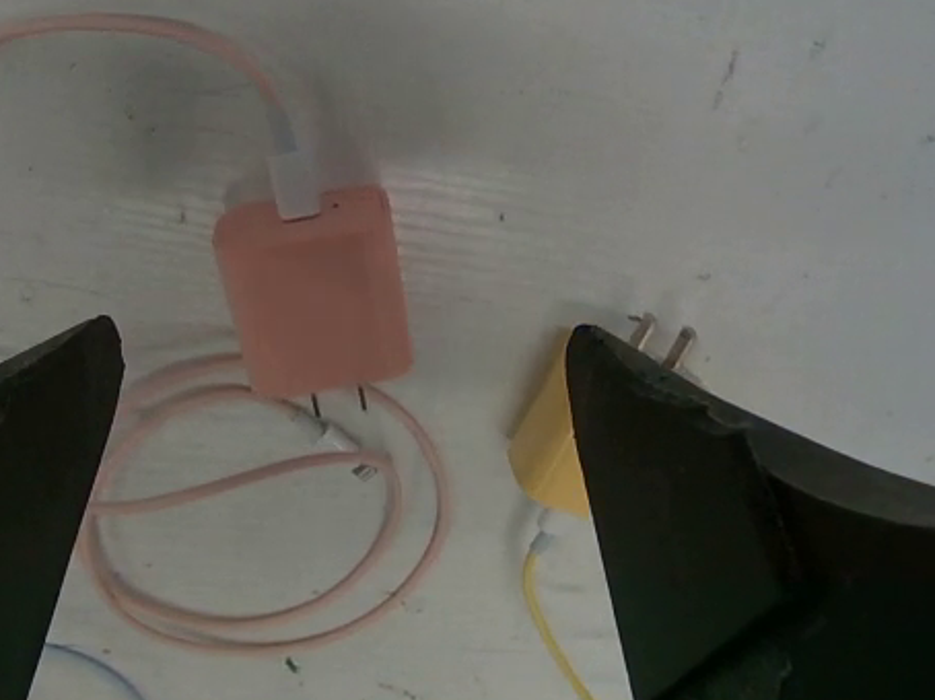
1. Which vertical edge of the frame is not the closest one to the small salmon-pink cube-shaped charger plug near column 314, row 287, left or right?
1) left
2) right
2
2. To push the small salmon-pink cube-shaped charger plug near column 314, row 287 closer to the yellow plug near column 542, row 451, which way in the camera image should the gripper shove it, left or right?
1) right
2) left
1
